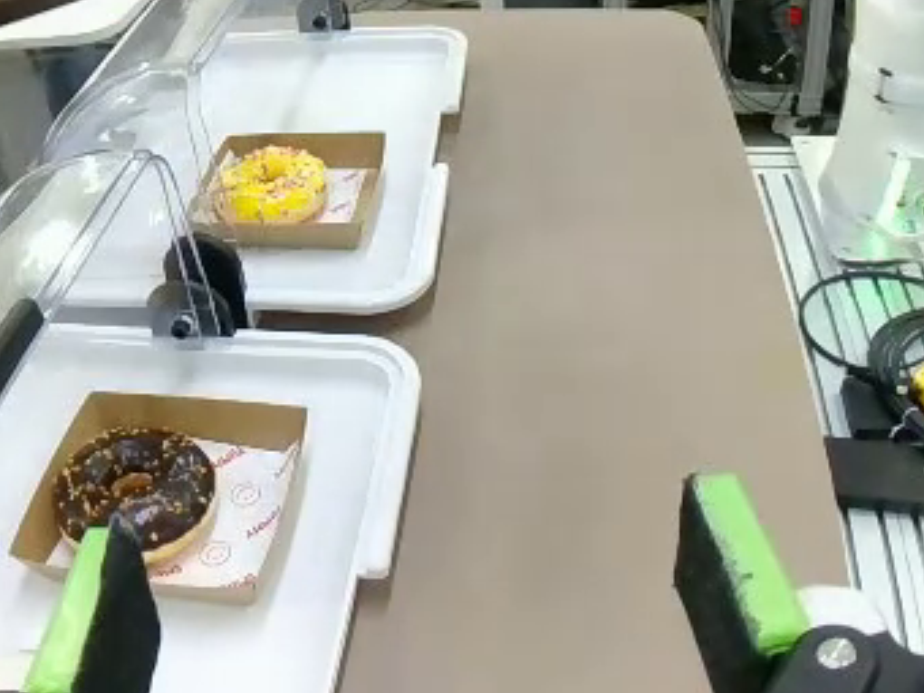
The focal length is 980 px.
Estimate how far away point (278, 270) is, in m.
0.716
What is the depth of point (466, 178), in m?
0.817
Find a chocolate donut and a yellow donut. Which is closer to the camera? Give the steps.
Chocolate donut: pixel (145, 476), depth ≈ 54.2 cm
Yellow donut: pixel (278, 186), depth ≈ 76.9 cm
Comparison: 54.2 < 76.9
Answer: chocolate donut
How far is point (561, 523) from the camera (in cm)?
51.9
